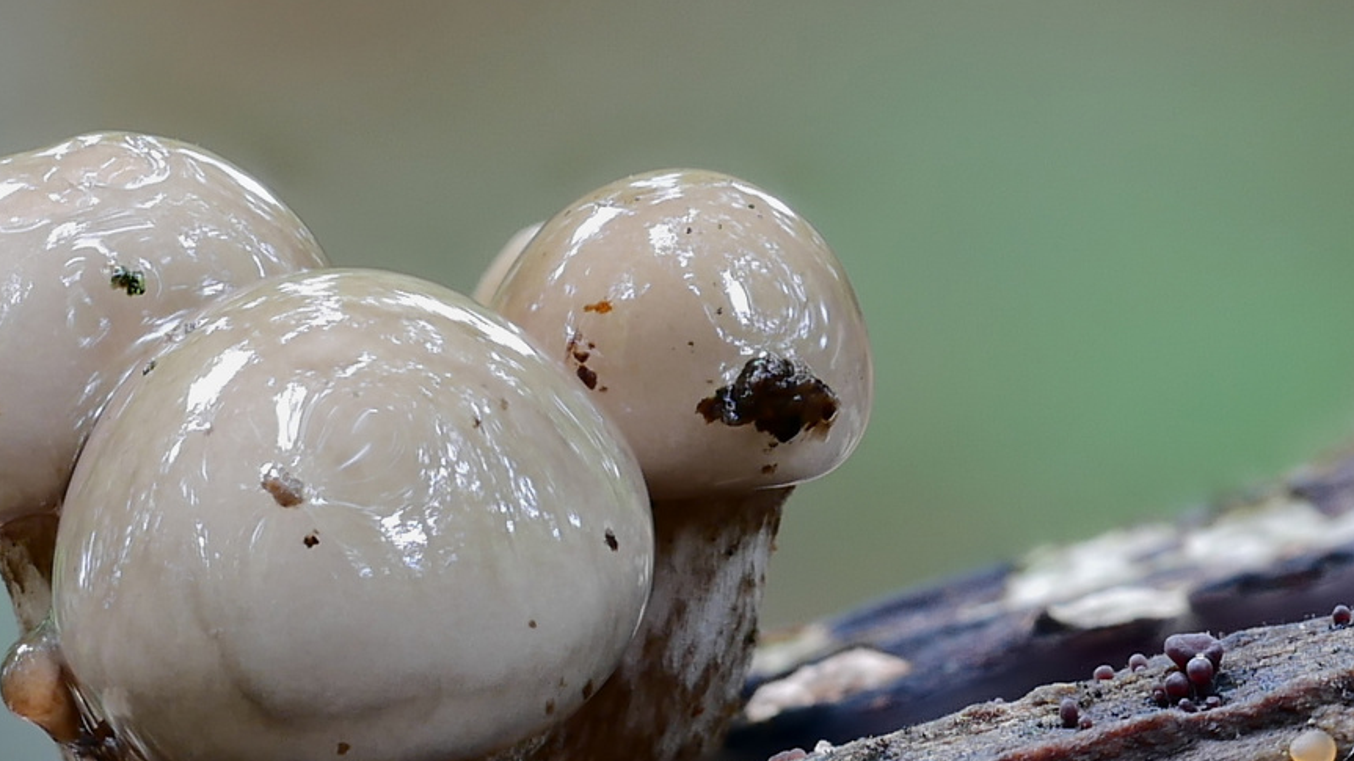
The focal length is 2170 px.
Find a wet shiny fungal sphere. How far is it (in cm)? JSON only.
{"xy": [349, 560], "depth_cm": 4.6}
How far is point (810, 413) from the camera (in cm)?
5.7
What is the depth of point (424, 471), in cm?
4.7
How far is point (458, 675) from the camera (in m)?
0.047
